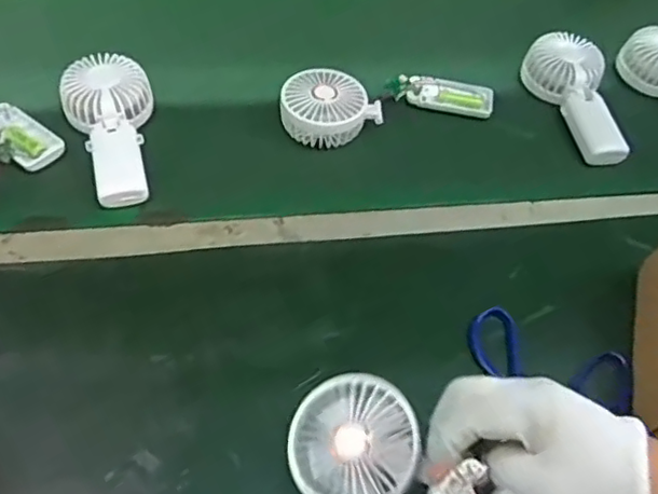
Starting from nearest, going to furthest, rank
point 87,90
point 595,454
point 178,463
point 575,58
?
point 595,454 → point 178,463 → point 87,90 → point 575,58

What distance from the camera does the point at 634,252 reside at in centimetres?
61.4

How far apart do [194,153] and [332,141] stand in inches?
5.70

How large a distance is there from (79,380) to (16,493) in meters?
0.09

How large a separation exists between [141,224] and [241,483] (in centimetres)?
25.4

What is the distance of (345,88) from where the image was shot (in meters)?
0.67

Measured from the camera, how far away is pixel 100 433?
1.559ft

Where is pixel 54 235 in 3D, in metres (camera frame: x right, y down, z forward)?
(-0.243, -0.010, 0.575)

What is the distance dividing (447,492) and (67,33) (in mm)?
721

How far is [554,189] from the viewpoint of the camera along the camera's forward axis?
69.3 centimetres

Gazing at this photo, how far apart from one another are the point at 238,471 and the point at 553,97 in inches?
20.84

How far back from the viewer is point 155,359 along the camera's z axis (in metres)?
0.51

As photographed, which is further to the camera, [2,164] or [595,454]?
[2,164]

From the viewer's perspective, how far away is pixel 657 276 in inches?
21.40

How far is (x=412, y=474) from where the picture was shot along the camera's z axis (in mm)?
414

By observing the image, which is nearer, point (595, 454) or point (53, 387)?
point (595, 454)

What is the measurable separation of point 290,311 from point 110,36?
50.2 centimetres

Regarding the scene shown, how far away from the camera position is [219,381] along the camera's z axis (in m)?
0.51

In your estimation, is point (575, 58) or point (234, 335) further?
point (575, 58)

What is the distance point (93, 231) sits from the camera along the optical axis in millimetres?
579

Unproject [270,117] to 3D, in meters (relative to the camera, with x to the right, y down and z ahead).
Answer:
(-0.061, -0.136, 0.679)

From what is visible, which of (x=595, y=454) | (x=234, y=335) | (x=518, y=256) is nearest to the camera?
(x=595, y=454)

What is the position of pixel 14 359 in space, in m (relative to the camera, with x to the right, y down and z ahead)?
(-0.241, 0.086, 0.498)
